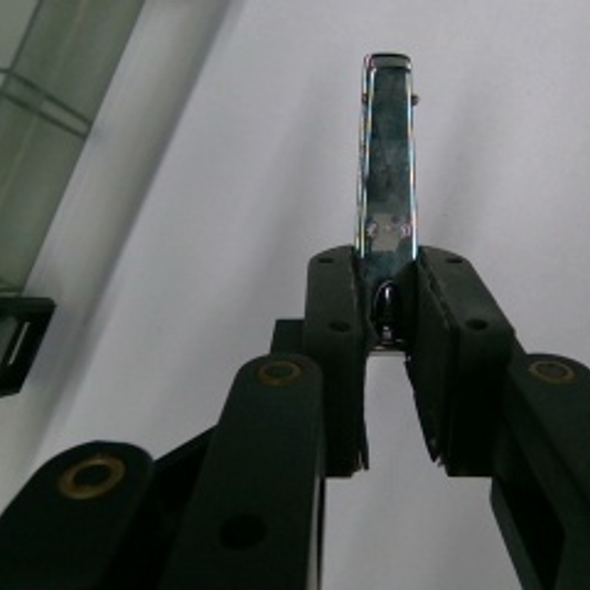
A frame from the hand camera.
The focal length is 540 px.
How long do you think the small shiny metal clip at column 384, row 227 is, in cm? about 5.0 cm
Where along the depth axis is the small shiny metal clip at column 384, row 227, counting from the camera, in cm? about 9.2 cm
